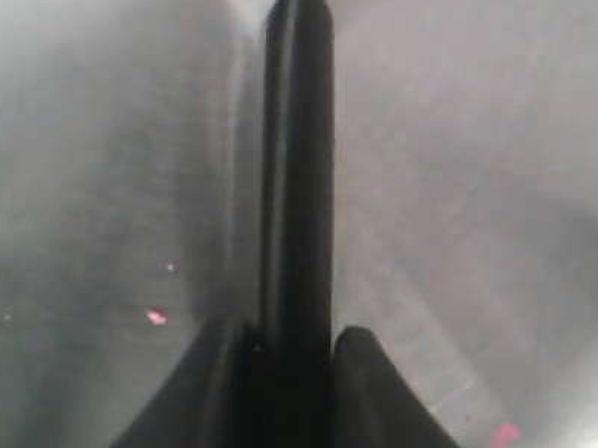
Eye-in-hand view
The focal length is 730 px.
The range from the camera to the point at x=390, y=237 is 5.3 inches.
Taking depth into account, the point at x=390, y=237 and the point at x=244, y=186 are 1.2 inches apart.
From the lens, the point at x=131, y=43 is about 4.5 inches away.
